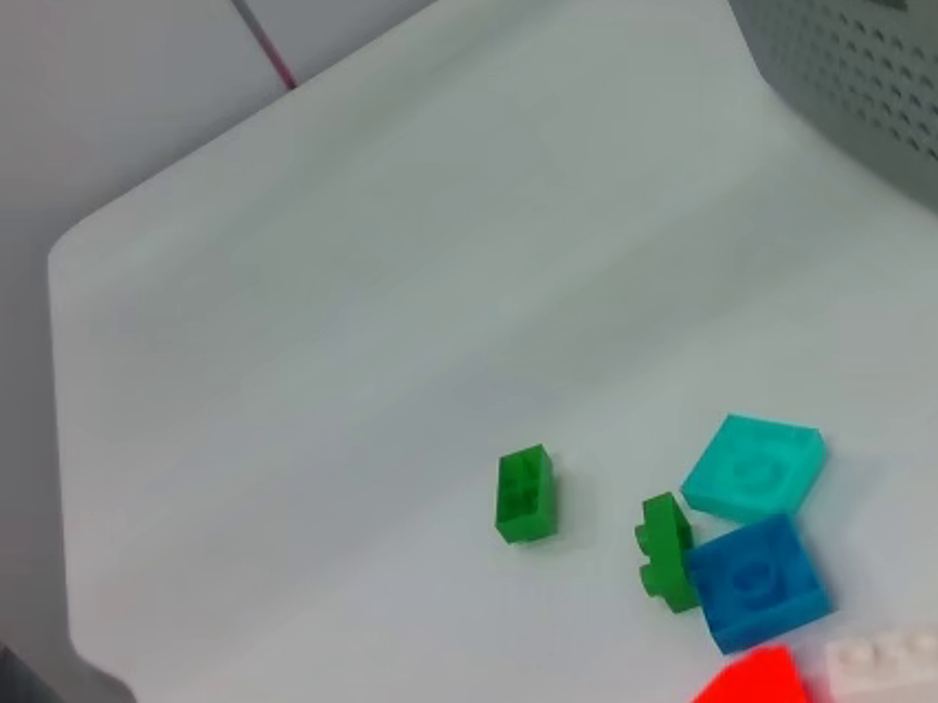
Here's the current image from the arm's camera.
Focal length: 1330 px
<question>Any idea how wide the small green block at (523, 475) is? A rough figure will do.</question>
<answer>2 cm</answer>
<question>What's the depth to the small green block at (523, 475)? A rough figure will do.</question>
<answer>43 cm</answer>
